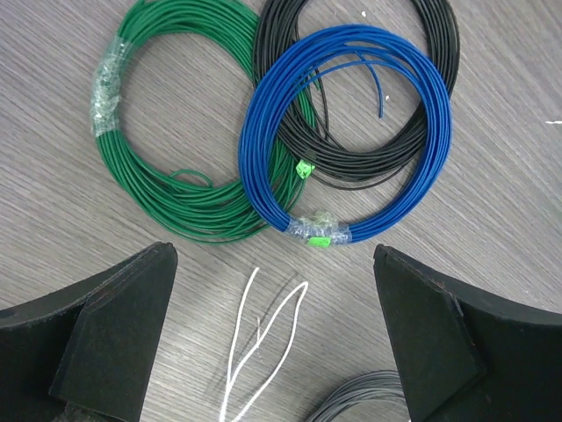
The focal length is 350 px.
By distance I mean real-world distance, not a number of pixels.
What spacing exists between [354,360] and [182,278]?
148mm

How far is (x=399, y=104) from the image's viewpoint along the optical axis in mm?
240

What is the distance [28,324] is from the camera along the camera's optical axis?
0.064m

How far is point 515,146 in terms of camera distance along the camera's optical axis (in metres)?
0.273

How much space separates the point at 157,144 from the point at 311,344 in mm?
175

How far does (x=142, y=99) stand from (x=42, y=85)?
51mm

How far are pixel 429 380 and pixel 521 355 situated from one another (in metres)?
0.043

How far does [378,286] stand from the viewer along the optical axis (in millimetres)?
146

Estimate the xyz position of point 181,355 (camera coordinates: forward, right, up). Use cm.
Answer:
(23.0, -6.8, -9.6)

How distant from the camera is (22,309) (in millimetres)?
78

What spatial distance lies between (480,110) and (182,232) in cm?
23.5

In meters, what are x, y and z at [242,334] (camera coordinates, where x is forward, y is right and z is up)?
(0.240, -0.027, -0.085)

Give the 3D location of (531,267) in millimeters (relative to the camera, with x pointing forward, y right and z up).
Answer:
(299, 219, -48)

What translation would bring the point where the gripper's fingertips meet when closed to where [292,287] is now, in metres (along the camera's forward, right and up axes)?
(0.094, 0.011, -0.034)

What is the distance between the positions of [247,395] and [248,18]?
0.821 ft

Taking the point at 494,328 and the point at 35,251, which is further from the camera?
the point at 35,251

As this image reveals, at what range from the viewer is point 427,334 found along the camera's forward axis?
98mm

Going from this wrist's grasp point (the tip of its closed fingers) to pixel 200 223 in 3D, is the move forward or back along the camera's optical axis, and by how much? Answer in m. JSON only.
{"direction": "forward", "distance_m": 0.060}

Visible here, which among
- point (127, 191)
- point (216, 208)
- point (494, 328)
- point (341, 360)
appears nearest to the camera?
point (494, 328)

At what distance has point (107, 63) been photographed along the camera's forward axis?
0.180 meters

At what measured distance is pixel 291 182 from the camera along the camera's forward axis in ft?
0.727

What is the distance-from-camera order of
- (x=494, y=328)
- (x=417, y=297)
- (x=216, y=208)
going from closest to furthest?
(x=494, y=328) < (x=417, y=297) < (x=216, y=208)

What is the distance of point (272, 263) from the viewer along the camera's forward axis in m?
0.236

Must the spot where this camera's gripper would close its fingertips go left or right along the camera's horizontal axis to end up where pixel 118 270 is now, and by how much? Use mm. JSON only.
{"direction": "left", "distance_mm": 49}

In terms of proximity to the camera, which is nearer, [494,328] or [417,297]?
[494,328]

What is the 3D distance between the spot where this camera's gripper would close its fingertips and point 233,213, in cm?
7.0

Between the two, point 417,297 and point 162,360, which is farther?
point 162,360
